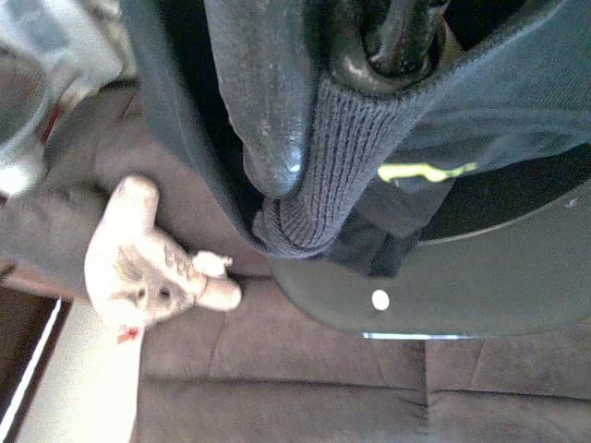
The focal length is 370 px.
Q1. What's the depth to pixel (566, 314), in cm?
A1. About 36.4 cm

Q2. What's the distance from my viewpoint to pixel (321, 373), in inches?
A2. About 38.0 in

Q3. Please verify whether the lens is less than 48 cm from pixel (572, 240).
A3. Yes

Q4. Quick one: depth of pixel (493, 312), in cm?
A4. About 38.2 cm

